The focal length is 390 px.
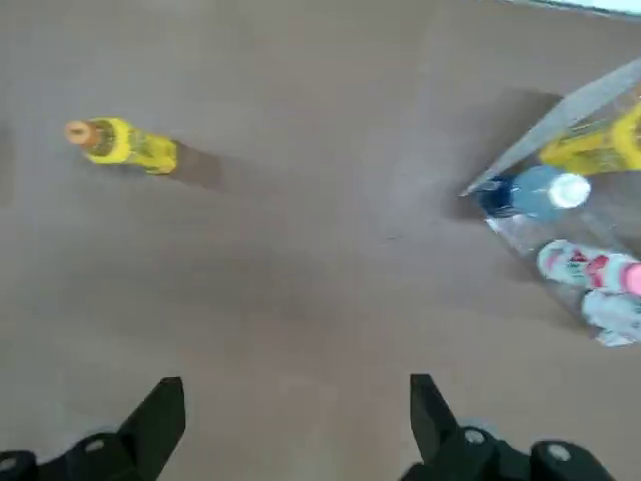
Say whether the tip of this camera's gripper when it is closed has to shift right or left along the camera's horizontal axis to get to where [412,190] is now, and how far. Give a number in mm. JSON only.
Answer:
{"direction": "right", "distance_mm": 163}

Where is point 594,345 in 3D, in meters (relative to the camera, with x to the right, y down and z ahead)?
(0.473, 0.179, 0.667)

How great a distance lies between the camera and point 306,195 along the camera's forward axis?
672 mm

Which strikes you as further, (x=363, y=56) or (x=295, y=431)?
(x=295, y=431)

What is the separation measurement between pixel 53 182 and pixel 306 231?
467 mm

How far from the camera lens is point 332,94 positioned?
65.7cm

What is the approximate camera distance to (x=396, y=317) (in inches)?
26.80

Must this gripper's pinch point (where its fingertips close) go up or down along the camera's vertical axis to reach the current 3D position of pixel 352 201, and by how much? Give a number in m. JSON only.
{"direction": "up", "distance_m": 0.124}

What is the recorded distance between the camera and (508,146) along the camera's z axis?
649mm

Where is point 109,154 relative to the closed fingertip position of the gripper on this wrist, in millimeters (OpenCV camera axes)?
(-271, -170, 353)

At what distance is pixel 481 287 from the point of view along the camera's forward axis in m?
0.670

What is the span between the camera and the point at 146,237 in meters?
0.692

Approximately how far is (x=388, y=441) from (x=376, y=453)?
32 mm

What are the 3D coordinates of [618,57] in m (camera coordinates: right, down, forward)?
(0.485, -0.302, 0.630)

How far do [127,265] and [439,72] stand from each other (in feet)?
2.094

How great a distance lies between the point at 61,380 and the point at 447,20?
939 millimetres

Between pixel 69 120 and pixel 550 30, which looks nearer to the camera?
pixel 550 30

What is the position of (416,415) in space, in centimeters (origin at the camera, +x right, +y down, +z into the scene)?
(3.2, 5.9, 13.1)

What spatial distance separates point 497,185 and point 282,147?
351 millimetres

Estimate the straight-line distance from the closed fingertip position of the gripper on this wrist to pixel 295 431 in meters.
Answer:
0.624

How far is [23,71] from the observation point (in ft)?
2.229

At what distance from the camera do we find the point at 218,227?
2.244 feet

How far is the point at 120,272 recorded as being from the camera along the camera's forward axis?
69.8cm

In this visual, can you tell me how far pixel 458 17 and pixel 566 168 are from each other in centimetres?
31.8
